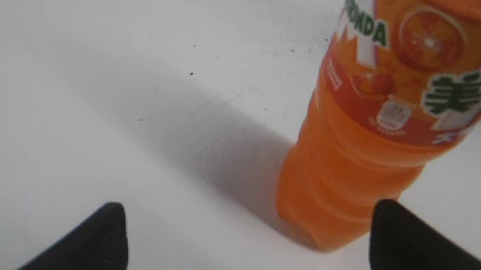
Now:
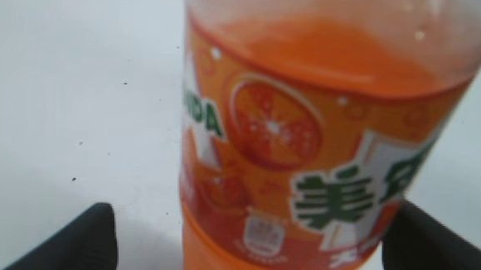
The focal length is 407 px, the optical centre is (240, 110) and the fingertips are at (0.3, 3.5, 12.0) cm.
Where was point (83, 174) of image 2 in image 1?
[198, 71]
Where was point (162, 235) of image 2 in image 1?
[261, 125]
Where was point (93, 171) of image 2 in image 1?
[205, 70]
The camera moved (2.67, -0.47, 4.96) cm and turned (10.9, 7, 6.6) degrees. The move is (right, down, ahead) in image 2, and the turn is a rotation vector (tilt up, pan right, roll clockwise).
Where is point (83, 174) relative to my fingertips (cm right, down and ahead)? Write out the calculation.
Same point in image 1: (198, 71)
Lens distortion: small
Corrected for the turn = (198, 71) rotated by (-10.9, -7, -6.6) degrees = (147, 157)
Disparity in x = 147 - 83 = 64 px
Pixels from centre = 147 - 240 = -93 px
Depth = (focal length × move right - pixels from centre × move ahead) / disparity = (407 × 2.67 - (-93) × 4.96) / 64 = (1086.69 - (-461.28)) / 64 = 1547.97 / 64 = 24.2 cm
Right of the camera = (x - centre x) × depth / focal length = (83 - 240) × 24.2 / 407 = -9.3 cm
Down from the camera = (y - centre y) × depth / focal length = (174 - 110) × 24.2 / 407 = 3.8 cm
From the fingertips = (right, down, depth) - fingertips = (-9.3, 3.8, 24.2) - (0.3, 3.5, 12.0) = (-9.6, 0.3, 12.2) cm
Is that point where the fingertips would close? no
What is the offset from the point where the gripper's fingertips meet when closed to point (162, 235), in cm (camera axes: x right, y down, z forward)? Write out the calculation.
Same point in image 1: (261, 125)
Lens distortion: small
Corrected for the turn = (261, 125) rotated by (-10.9, -7, -6.6) degrees = (217, 204)
Disparity in x = 217 - 162 = 55 px
Pixels from centre = 217 - 240 = -23 px
Depth = (focal length × move right - pixels from centre × move ahead) / disparity = (407 × 2.67 - (-23) × 4.96) / 55 = (1086.69 - (-114.08)) / 55 = 1200.77 / 55 = 21.8 cm
Right of the camera = (x - centre x) × depth / focal length = (162 - 240) × 21.8 / 407 = -4.2 cm
Down from the camera = (y - centre y) × depth / focal length = (235 - 110) × 21.8 / 407 = 6.7 cm
From the fingertips = (right, down, depth) - fingertips = (-4.2, 6.7, 21.8) - (0.3, 3.5, 12.0) = (-4.5, 3.2, 9.8) cm
Is that point where the fingertips would close? no
